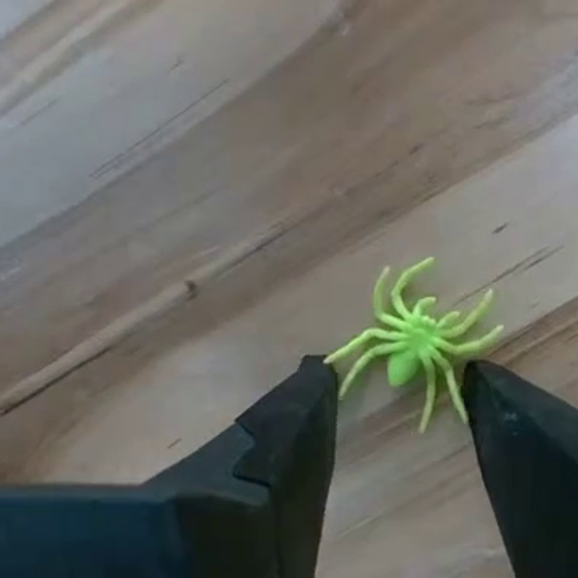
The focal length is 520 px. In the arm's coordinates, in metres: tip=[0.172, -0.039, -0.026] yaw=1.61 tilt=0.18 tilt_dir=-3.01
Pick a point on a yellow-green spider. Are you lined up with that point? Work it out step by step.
Yellow-green spider: pixel (416, 336)
Going straight down, the gripper lands at: (412, 383)
Error right in the image ~ -0.001 m
Error up in the image ~ 0.012 m
Image right, in the arm's axes = (cos(yaw), sin(yaw)) = (cos(1.61), sin(1.61)) = (-0.039, 0.999)
Image up, in the arm's axes = (-sin(yaw), cos(yaw)) = (-0.999, -0.039)
Move = error right * image right + error up * image up = -0.001 * (-0.039, 0.999) + 0.012 * (-0.999, -0.039) = (-0.012, -0.001) m
New position = tip + move = (0.172, -0.039) + (-0.012, -0.001) = (0.160, -0.040) m
Distance to move = sqrt((-0.012)**2 + (-0.001)**2) = 0.012 m
Lined up (within 0.02 m)? 0.012 < 0.02, so yes
